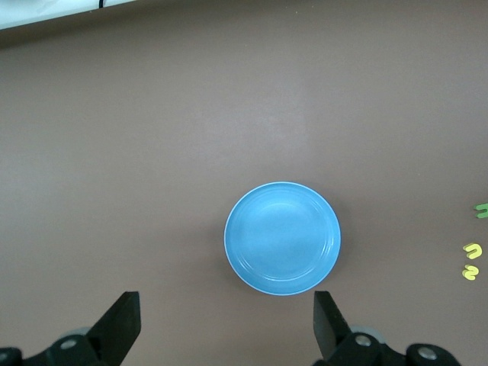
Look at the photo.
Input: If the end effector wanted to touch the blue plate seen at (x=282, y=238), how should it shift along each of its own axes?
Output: Move the gripper 7.3 cm to the right, 6.0 cm down and 35.3 cm forward.
